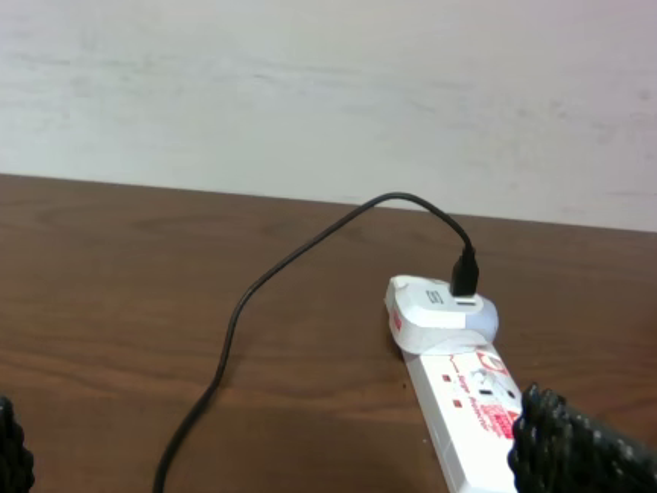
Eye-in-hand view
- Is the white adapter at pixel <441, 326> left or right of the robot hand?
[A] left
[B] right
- B
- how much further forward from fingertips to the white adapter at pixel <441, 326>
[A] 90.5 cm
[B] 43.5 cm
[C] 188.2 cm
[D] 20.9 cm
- D
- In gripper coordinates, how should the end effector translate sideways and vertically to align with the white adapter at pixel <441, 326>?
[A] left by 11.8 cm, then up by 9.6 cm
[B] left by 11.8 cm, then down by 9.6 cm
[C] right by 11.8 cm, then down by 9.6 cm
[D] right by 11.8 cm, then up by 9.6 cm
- C
